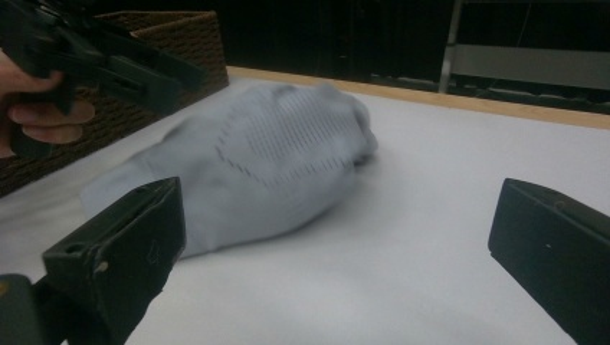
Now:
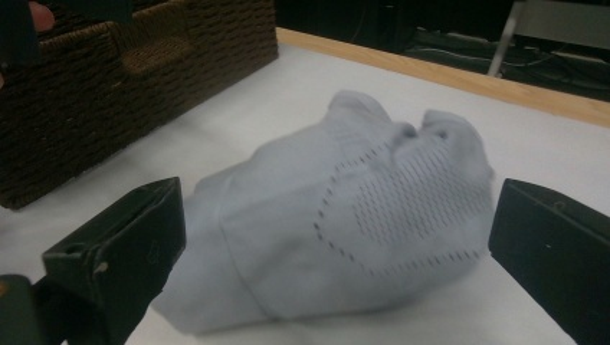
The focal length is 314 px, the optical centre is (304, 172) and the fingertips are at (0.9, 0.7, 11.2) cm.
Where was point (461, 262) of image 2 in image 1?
[332, 169]
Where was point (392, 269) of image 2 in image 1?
[280, 179]
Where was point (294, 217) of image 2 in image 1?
[201, 144]
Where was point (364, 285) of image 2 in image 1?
[261, 194]
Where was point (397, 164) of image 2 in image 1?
[279, 102]
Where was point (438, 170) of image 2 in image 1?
[309, 106]
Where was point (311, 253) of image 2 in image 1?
[215, 171]
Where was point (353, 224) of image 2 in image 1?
[246, 145]
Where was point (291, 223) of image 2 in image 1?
[198, 148]
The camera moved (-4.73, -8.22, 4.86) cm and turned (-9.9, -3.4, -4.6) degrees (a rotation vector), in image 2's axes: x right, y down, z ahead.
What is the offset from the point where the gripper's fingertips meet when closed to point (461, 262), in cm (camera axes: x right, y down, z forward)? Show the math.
Same point in image 1: (332, 169)
Lens distortion: small
With the camera's turn undone = (332, 169) rotated by (9.9, 3.4, 4.6) degrees = (354, 117)
Shift in y = 117 - 262 = -145 px
Pixels from centre = 117 - 172 = -55 px
Depth = (focal length * move down - pixels from centre * move ahead) / shift = (314 * (-8.22) - (-55) * 4.86) / (-145) = (-2581.08 - (-267.3)) / (-145) = -2313.78 / (-145) = 16.0 cm
Right of the camera = (x - centre x) * depth / focal length = (461 - 304) * 16.0 / 314 = 8.0 cm
Down from the camera = (y - centre y) * depth / focal length = (262 - 172) * 16.0 / 314 = 4.6 cm
Offset = (right, down, depth) - fingertips = (8.0, 4.6, 16.0) - (0.9, 0.7, 11.2) = (7.1, 3.9, 4.8) cm
Is that point where the fingertips would close? no
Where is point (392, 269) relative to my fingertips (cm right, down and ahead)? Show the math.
Same point in image 1: (280, 179)
Lens distortion: small
With the camera's turn undone = (280, 179) rotated by (9.9, 3.4, 4.6) degrees = (300, 123)
Shift in y = 123 - 269 = -146 px
Pixels from centre = 123 - 172 = -49 px
Depth = (focal length * move down - pixels from centre * move ahead) / shift = (314 * (-8.22) - (-49) * 4.86) / (-146) = (-2581.08 - (-238.14)) / (-146) = -2342.94 / (-146) = 16.0 cm
Right of the camera = (x - centre x) * depth / focal length = (392 - 304) * 16.0 / 314 = 4.5 cm
Down from the camera = (y - centre y) * depth / focal length = (269 - 172) * 16.0 / 314 = 4.9 cm
Offset = (right, down, depth) - fingertips = (4.5, 4.9, 16.0) - (0.9, 0.7, 11.2) = (3.6, 4.2, 4.8) cm
Is that point where the fingertips would close? no
